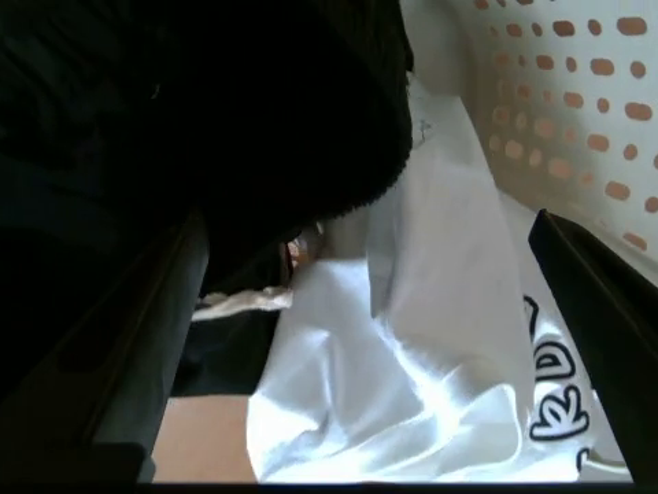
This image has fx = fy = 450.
The camera sees pixel (398, 401) at a depth of twenty-eight centimetres.
The camera sees pixel (233, 317) at a depth of twenty-five centimetres.
The camera sees pixel (472, 454) at a depth of twenty-eight centimetres.
The camera sees pixel (634, 29) at a depth of thirty-three centimetres.
The camera sees pixel (247, 303) at a depth of twenty-four centimetres.
